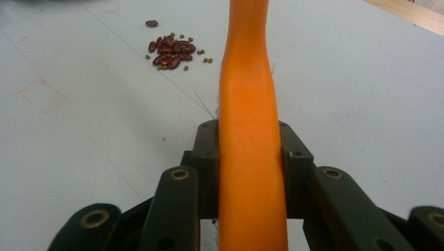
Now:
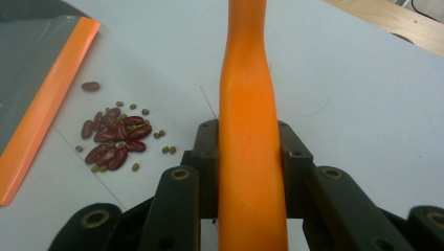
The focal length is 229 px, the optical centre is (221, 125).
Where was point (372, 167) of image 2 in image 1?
[345, 78]
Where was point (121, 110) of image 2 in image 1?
[174, 38]
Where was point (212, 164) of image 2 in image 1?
on the gripper
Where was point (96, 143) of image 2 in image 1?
[159, 54]
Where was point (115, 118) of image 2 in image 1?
[170, 41]
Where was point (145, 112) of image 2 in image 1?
[190, 39]
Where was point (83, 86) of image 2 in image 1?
[146, 22]
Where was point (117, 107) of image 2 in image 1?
[171, 35]
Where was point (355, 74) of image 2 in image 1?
[339, 26]
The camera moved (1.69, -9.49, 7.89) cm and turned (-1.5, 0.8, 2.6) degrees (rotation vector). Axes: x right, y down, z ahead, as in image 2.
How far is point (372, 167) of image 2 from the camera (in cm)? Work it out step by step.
In image 1: (345, 78)
Lens distortion: small
With the camera's turn undone = (345, 78) rotated by (1.5, -0.8, -2.6) degrees = (339, 67)
Shift in y = 67 - 167 = -100 px
Pixels from centre = 67 - 125 = -58 px
Depth = (focal length * move down - pixels from centre * move ahead) / shift = (229 * (-9.49) - (-58) * 7.89) / (-100) = (-2173.21 - (-457.62)) / (-100) = -1715.59 / (-100) = 17.2 cm
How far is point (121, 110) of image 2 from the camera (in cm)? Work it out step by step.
In image 1: (174, 38)
Lens distortion: small
With the camera's turn undone = (174, 38) rotated by (1.5, -0.8, -2.6) degrees = (166, 33)
Shift in y = 33 - 110 = -77 px
Pixels from centre = 33 - 125 = -92 px
Depth = (focal length * move down - pixels from centre * move ahead) / shift = (229 * (-9.49) - (-92) * 7.89) / (-77) = (-2173.21 - (-725.88)) / (-77) = -1447.33 / (-77) = 18.8 cm
